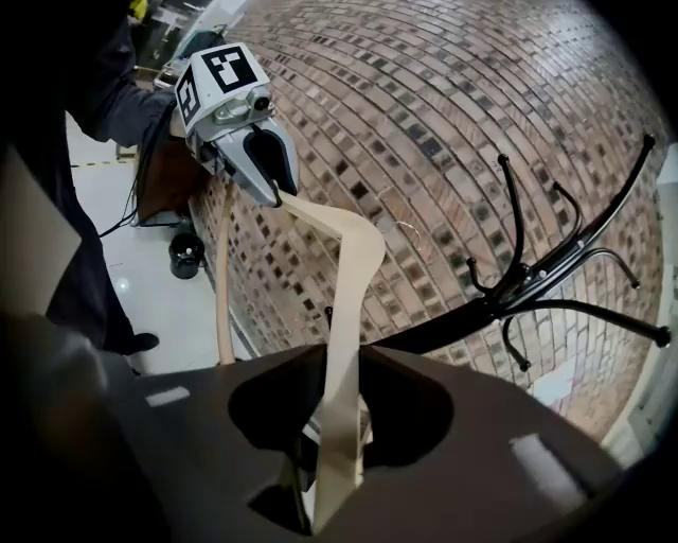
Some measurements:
what depth is the spot at <308, 151> at Answer: Approximately 19.4 in.
Compare the depth of the spot at <444, 255> and the spot at <327, 212>. Which is farther? Answer: The spot at <444, 255>.
I want to know how far the spot at <302, 177> is from the camera. Answer: Approximately 20.7 in.
If I drew a straight line from the spot at <327, 212> to the spot at <444, 255>, how long would it be? Answer: Approximately 14.9 in.
